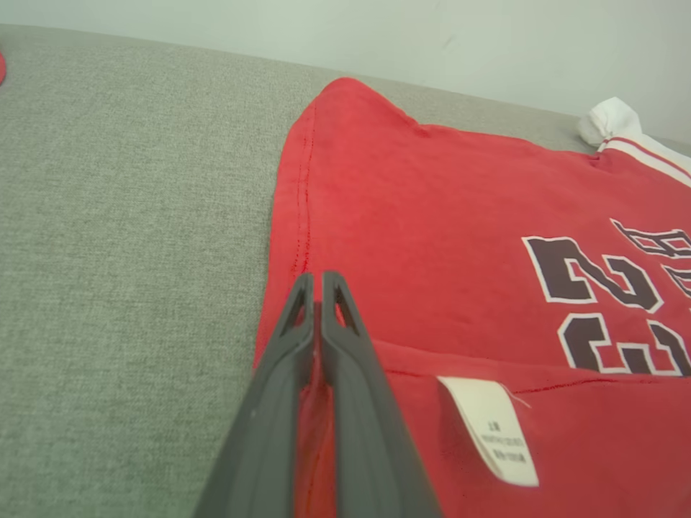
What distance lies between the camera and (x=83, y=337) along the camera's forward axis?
0.391 feet

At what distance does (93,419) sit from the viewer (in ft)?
0.349

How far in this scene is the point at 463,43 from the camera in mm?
479

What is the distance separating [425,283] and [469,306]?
0.024m

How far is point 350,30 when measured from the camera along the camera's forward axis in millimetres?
448

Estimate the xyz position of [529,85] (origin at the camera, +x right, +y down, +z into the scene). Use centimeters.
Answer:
(27.1, -25.6, 53.6)

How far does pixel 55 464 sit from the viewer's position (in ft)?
0.318

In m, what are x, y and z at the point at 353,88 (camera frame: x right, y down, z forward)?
(0.006, -0.119, 0.246)

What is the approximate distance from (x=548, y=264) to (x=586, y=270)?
0.084 ft

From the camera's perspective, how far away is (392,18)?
44.3 centimetres

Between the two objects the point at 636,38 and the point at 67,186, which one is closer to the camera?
the point at 67,186

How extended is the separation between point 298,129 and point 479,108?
0.622 feet

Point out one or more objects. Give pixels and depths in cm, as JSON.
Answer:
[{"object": "red cloth", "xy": [464, 215], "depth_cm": 22.0}]

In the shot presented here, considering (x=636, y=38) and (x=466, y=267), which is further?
(x=636, y=38)

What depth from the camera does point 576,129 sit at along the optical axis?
351mm

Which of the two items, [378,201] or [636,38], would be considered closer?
[378,201]

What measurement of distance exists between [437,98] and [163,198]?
259 millimetres

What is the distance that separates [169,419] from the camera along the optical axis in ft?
0.370
